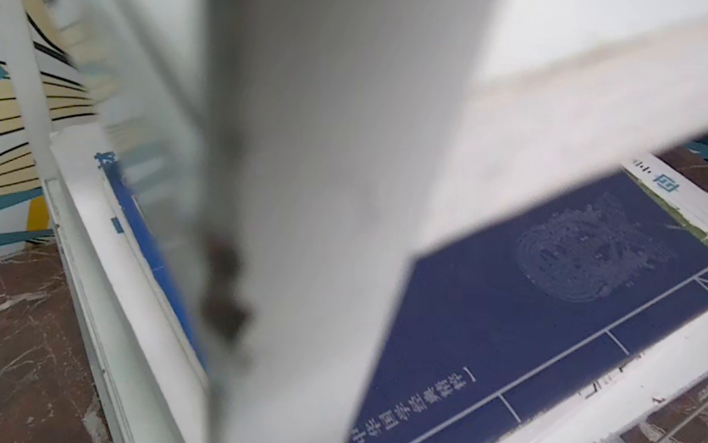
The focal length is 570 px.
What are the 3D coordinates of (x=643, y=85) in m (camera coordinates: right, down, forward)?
(0.026, -0.012, 0.059)

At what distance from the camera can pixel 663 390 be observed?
0.214m

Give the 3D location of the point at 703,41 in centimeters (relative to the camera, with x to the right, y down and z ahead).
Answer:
(3.2, -1.6, 6.1)

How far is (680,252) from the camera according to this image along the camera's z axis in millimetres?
248

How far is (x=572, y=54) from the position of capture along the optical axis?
5.3 centimetres

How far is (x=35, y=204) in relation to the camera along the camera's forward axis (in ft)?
1.396

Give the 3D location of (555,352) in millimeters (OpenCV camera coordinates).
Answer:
(62, 40, 204)

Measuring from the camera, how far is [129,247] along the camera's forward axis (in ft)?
0.734

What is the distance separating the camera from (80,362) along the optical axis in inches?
14.78

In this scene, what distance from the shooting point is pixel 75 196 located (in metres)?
0.240

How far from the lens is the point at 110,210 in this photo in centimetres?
23.7

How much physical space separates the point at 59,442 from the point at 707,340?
34.0 cm

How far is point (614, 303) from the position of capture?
0.222m

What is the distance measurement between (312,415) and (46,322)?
1.315 feet
